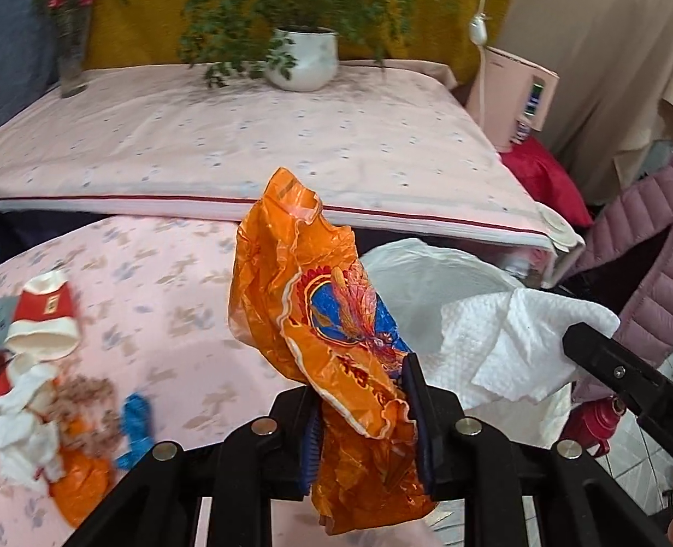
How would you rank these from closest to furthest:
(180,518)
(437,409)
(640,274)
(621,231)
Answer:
(180,518) → (437,409) → (640,274) → (621,231)

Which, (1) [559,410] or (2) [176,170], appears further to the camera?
(2) [176,170]

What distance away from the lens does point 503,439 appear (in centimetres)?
6.7

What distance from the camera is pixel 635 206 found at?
0.563 meters

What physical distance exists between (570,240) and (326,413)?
2.290ft

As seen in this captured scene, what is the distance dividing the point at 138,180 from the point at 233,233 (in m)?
0.151

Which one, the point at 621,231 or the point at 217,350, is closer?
the point at 217,350

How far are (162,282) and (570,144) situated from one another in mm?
1205

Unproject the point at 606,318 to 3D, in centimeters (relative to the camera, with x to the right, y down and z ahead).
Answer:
(12.7, 2.1, 12.0)

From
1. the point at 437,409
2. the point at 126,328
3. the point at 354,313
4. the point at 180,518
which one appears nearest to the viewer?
the point at 180,518

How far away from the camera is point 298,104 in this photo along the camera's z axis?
0.588 metres

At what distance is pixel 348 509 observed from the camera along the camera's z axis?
0.094m

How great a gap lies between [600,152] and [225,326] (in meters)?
1.094

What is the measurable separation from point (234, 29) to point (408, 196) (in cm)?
46.6

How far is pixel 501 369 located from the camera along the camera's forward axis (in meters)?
0.147

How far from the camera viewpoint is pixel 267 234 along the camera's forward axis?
4.09 inches

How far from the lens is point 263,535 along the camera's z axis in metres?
0.049

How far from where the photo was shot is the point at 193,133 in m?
0.473

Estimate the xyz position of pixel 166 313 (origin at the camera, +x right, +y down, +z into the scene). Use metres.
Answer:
(-0.163, 0.037, 0.290)

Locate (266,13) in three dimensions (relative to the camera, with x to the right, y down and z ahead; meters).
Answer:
(-0.164, -0.553, 0.550)

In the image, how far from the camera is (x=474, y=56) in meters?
0.707

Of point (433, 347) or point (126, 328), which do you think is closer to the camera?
point (433, 347)

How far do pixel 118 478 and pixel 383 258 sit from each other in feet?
1.035
